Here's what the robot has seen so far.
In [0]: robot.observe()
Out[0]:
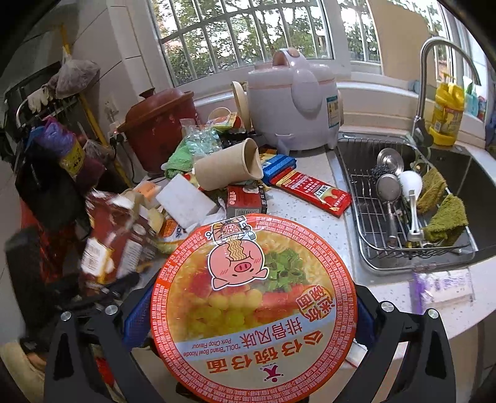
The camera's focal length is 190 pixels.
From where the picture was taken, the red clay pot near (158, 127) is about 38.2 cm away.
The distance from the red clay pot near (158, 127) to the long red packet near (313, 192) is 37.4 cm.
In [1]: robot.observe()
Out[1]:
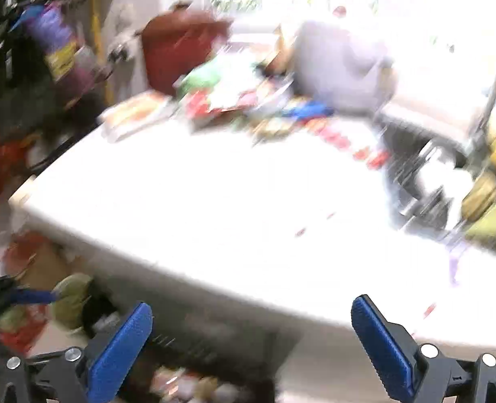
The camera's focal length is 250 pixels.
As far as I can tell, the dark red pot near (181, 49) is 43.4 cm from the camera.
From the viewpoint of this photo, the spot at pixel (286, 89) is 35.2 cm away.
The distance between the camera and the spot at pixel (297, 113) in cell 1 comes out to 37.9 cm.
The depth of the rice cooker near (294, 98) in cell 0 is 29.2 cm.
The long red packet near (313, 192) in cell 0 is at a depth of 30.0 cm.
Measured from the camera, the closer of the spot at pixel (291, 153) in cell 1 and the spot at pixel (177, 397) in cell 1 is the spot at pixel (291, 153) in cell 1.
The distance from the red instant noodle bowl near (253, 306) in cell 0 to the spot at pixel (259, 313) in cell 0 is 0.4 cm.
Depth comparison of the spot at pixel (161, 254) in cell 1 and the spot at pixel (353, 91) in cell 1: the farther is the spot at pixel (353, 91) in cell 1.
